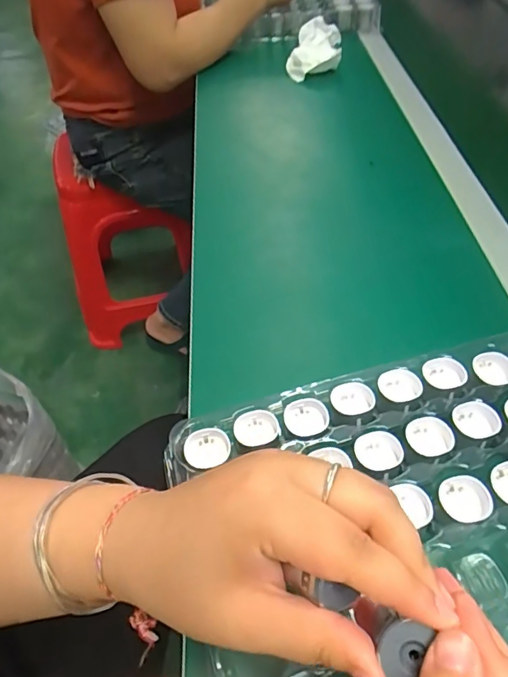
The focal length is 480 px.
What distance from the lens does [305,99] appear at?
717 millimetres

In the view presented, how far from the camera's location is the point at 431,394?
0.339m

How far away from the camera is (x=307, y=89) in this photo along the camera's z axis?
742 mm

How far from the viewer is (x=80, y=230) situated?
112.2 cm

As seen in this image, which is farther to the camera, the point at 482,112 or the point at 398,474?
the point at 482,112

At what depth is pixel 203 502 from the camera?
191mm

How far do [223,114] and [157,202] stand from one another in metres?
0.379

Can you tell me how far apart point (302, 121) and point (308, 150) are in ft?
0.268

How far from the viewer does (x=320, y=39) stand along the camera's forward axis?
81.8 cm

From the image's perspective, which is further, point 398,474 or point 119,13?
point 119,13

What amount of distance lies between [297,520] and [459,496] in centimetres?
17.8

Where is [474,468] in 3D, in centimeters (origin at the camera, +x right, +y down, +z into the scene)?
(13.8, 8.2, 30.1)

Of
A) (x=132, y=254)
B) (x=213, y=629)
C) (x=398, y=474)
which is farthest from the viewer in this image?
(x=132, y=254)

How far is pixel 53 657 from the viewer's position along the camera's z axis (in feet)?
1.271

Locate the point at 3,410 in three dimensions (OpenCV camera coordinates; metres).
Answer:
(-0.473, 0.135, 0.906)

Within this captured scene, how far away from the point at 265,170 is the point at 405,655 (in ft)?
1.665

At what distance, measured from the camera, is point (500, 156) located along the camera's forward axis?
6.354 ft

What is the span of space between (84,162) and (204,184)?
0.556 m

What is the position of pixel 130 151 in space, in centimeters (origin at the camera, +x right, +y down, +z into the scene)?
(-24.6, -37.3, 95.7)

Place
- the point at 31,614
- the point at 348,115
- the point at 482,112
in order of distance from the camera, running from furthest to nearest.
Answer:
the point at 482,112 → the point at 348,115 → the point at 31,614

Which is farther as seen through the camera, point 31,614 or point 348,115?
point 348,115

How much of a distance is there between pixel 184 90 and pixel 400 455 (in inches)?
29.26

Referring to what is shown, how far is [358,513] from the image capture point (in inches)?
7.04
